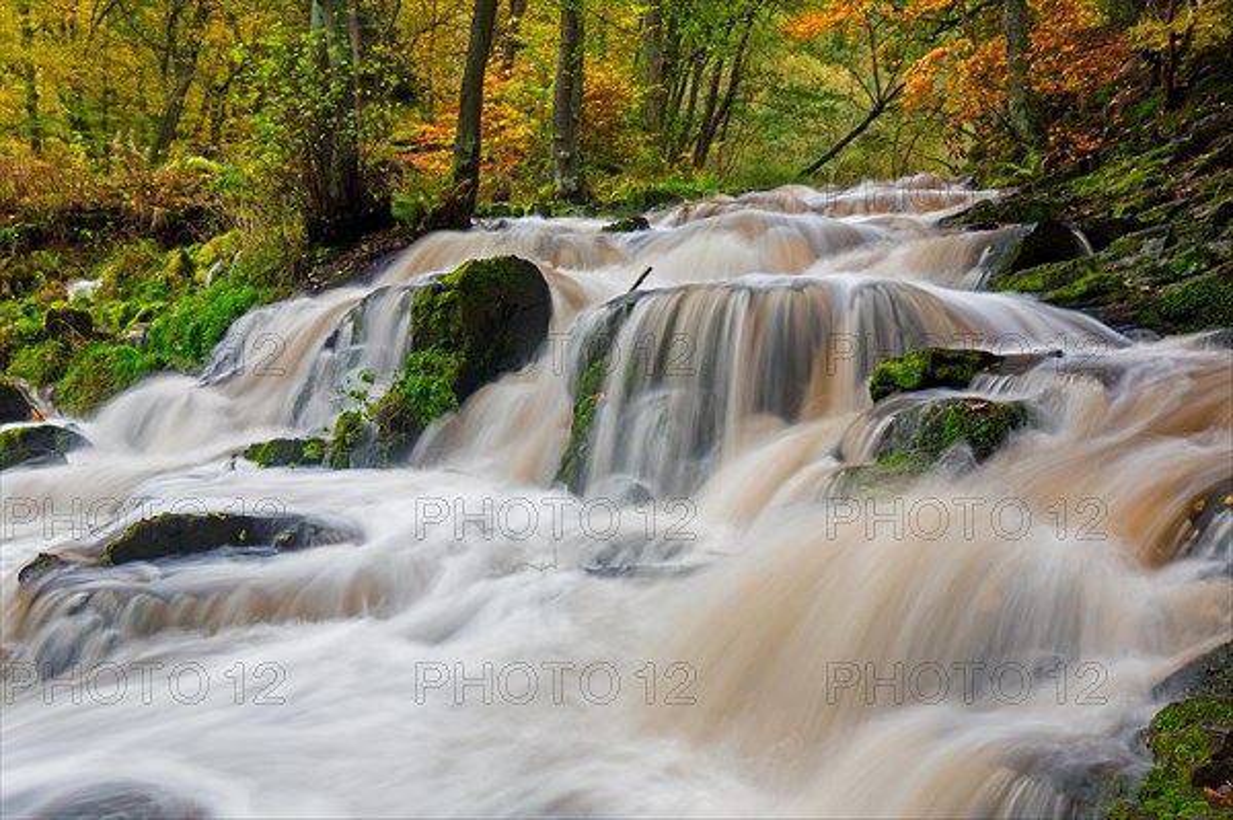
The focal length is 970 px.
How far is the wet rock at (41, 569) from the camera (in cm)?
455.9
